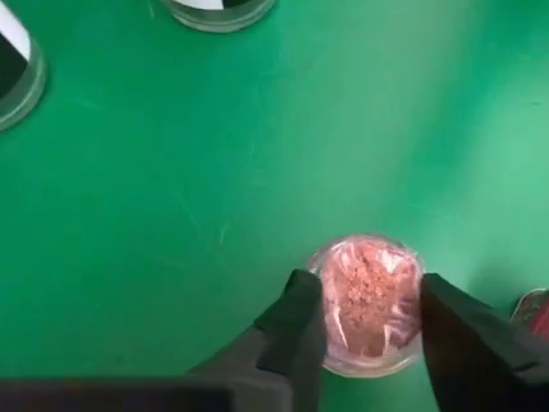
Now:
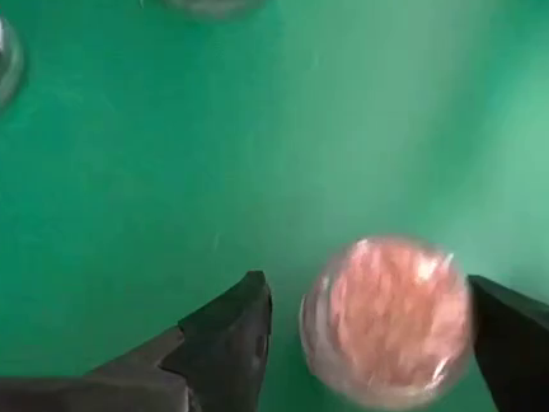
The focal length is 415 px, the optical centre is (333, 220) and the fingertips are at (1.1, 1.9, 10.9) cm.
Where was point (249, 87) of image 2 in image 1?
[252, 95]
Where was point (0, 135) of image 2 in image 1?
[25, 140]
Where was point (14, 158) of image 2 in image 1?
[38, 161]
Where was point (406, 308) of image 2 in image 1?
[377, 295]
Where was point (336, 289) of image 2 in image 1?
[324, 278]
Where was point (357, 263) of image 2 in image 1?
[338, 258]
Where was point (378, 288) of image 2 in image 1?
[354, 279]
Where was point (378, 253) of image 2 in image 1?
[354, 250]
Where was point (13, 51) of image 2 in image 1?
[38, 65]
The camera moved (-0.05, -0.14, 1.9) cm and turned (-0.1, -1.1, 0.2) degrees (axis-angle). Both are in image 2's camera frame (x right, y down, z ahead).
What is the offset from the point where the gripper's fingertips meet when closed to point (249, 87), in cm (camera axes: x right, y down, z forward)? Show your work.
Same point in image 1: (252, 95)
Lens distortion: small, but the parallax is too slight for a reliable depth
Depth: about 16.0 cm
Right of the camera = (x - centre x) * depth / focal length = (249 - 333) * 16.0 / 415 = -3.2 cm
Down from the camera = (y - centre y) * depth / focal length = (87 - 220) * 16.0 / 415 = -5.1 cm
Offset = (right, down, depth) - fingertips = (-3.2, -5.1, 16.0) - (1.1, 1.9, 10.9) = (-4.3, -7.0, 5.1) cm
Between the fingers? no
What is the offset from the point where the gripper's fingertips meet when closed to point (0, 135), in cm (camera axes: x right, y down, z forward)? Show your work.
Same point in image 1: (25, 140)
Lens distortion: small
With the camera's turn undone = (25, 140) rotated by (0.1, 1.1, -0.2) degrees = (37, 141)
Disparity in x = 37 - 0 = 37 px
Pixels from centre = 37 - 333 = -296 px
Depth = (focal length * move right - pixels from centre * move ahead) / disparity = (415 * (-0.05) - (-296) * 1.9) / 37 = (-20.75 - (-562.4)) / 37 = 541.65 / 37 = 14.6 cm
Right of the camera: about -11.9 cm
Down from the camera: about -3.0 cm
Offset = (right, down, depth) - fingertips = (-11.9, -3.0, 14.6) - (1.1, 1.9, 10.9) = (-13.0, -4.9, 3.7) cm
Between the fingers? no
